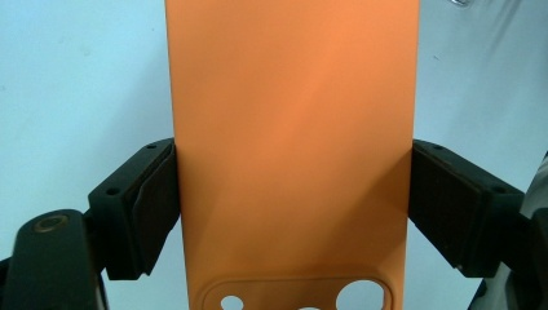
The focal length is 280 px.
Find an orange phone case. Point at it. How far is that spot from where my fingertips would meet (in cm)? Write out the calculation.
Where the fingertips would meet: pixel (298, 160), depth ≈ 11.2 cm
Orange phone case: pixel (294, 69), depth ≈ 8.0 cm
Forward = object depth - fingertip depth = 8.0 - 11.2 = -3.2 cm
Right of the fingertips ≈ -0.4 cm
Down from the fingertips ≈ -2.7 cm
Distance = sqrt(forward^2 + right^2 + down^2) = sqrt((-3.2)^2 + (-0.4)^2 + (-2.7)^2) = 4.2 cm
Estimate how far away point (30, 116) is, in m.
0.20
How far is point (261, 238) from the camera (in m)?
0.09
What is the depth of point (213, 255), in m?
0.09
